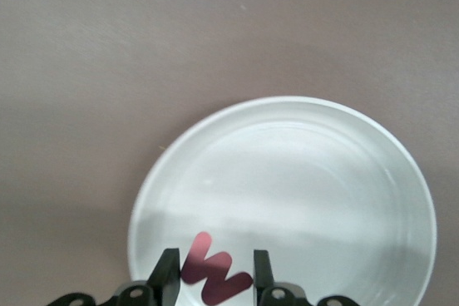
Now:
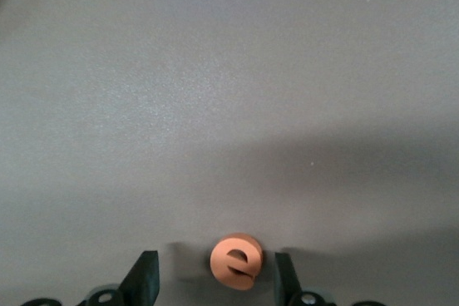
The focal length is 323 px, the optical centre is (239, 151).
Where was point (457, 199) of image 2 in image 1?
[86, 157]
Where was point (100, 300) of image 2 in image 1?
on the gripper
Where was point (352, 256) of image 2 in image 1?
[10, 175]
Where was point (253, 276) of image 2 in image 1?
moved
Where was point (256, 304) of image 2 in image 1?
out of view
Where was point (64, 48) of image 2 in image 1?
out of view
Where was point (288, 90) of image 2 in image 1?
out of view
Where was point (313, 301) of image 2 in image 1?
on the gripper
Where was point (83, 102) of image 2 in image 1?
out of view
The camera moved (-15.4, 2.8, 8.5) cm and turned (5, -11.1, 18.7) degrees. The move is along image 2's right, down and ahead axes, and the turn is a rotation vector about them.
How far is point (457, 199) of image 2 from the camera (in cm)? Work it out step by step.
In image 1: (86, 157)
Lens distortion: small
With the camera's turn undone = (86, 157) rotated by (-5, 11.1, -18.7) degrees = (168, 220)
Disparity in x = 168 − 457 = -289 px
Pixels from centre = 168 − 239 = -71 px
Depth = (focal length × move right − pixels from centre × move ahead) / disparity = (323 × (-15.4) − (-71) × 8.5) / (-289) = (-4974.2 − (-603.5)) / (-289) = -4370.7 / (-289) = 15.1 cm
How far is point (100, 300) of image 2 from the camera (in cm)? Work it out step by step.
In image 1: it moves with the camera, so can't triangulate
Estimated depth ≈ 11.2 cm
